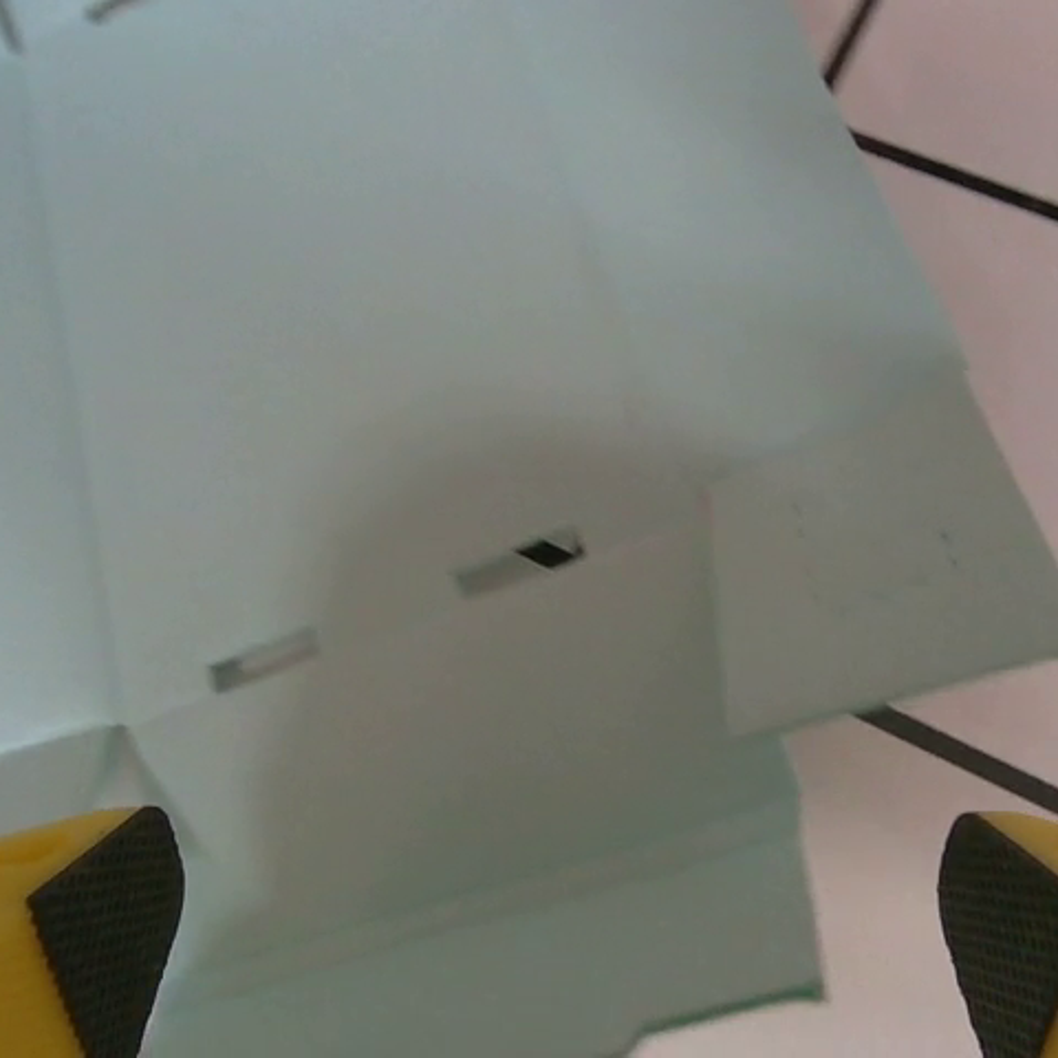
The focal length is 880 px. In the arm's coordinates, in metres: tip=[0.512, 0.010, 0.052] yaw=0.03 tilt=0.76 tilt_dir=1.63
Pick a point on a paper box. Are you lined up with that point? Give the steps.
Paper box: pixel (415, 424)
Where the gripper would land if it went straight down: (566, 837)
Offset right in the picture ≈ -0.027 m
Offset up in the picture ≈ 0.070 m
Picture right, in the arm's axes = (cos(yaw), sin(yaw)) = (cos(0.03), sin(0.03)) = (1.000, 0.030)
Picture up, in the arm's axes = (-sin(yaw), cos(yaw)) = (-0.030, 1.000)
Move = offset right × picture right + offset up × picture up = -0.027 × (1.000, 0.030) + 0.070 × (-0.030, 1.000) = (-0.029, 0.069) m
New position = tip + move = (0.512, 0.010) + (-0.029, 0.069) = (0.483, 0.079) m
Distance to move = √((-0.029)² + 0.069²) = 0.075 m
Lined up (within 0.02 m)? 0.075 ≥ 0.02, so no
